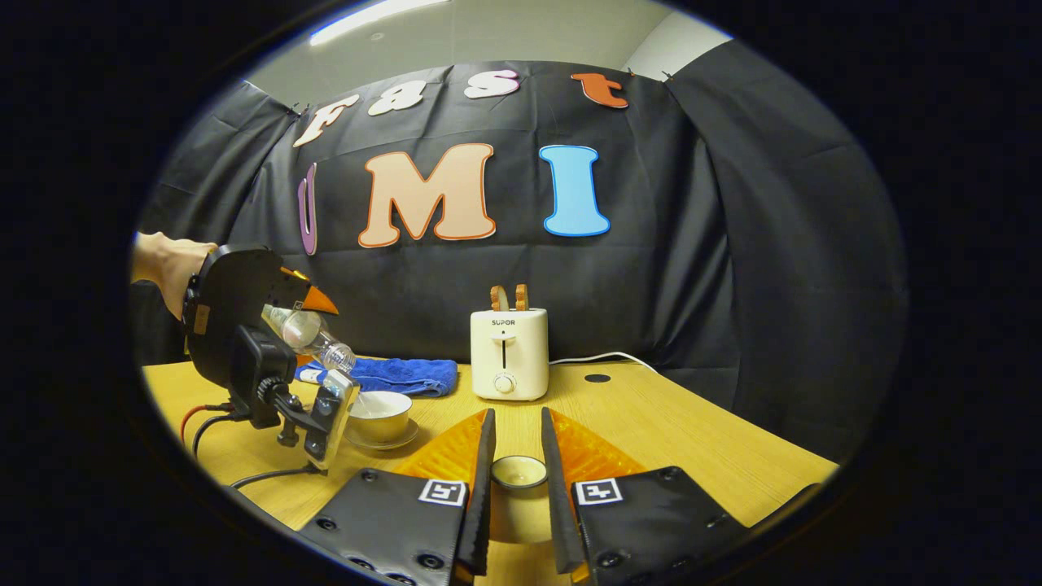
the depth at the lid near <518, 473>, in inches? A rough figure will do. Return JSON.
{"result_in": 4}
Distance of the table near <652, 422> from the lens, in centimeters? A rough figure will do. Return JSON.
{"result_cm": 30}
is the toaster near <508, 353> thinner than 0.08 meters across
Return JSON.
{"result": false}
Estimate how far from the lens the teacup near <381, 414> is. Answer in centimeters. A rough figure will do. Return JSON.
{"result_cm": 22}
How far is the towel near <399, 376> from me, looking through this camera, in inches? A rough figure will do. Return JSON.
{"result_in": 18}
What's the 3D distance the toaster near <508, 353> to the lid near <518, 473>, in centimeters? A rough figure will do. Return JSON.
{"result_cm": 31}
